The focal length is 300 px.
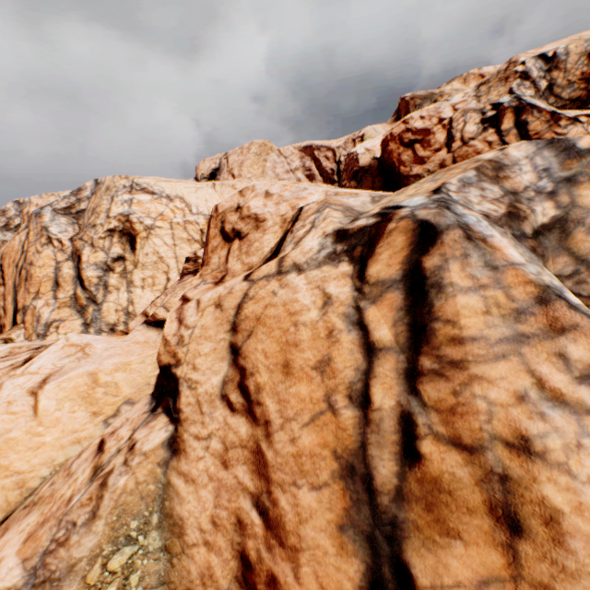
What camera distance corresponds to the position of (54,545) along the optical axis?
5.05 metres

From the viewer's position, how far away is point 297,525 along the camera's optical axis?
14.3 ft

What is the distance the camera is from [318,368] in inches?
184

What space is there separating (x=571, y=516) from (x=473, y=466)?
84cm

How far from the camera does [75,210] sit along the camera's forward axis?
903 inches

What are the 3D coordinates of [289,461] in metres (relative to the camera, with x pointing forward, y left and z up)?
(4.66, 0.09, -2.63)

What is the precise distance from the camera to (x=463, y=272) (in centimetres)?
386

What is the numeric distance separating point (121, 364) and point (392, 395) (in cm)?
868

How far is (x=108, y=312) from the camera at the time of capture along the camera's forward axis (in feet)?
63.5

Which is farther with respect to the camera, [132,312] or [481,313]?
[132,312]

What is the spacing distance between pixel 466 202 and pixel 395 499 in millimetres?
4475

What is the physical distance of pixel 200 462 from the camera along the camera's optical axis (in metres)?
5.57

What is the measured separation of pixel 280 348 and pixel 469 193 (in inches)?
168

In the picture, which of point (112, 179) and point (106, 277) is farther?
point (112, 179)

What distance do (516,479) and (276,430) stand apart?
127 inches

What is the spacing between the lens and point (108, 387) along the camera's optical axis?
28.8ft

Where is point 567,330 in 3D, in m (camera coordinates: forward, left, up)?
(3.28, -3.02, -0.39)

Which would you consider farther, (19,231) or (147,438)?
(19,231)

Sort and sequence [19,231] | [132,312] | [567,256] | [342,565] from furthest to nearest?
[19,231] → [132,312] → [567,256] → [342,565]

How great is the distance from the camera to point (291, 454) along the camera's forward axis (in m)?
4.65

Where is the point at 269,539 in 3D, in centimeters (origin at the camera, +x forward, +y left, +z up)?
(460, 40, -381)

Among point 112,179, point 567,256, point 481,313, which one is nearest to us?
point 481,313

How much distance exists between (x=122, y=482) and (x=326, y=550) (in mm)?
3970
